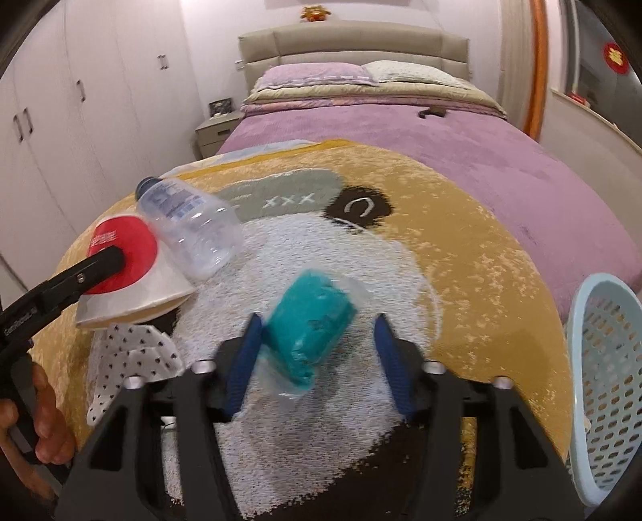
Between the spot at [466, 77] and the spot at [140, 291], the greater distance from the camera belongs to the spot at [466, 77].
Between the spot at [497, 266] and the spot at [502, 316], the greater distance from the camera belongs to the spot at [497, 266].
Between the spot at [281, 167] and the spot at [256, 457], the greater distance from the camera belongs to the spot at [281, 167].
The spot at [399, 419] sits 9.9 centimetres from the camera.
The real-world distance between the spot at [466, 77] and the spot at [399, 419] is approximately 250.1 centimetres.
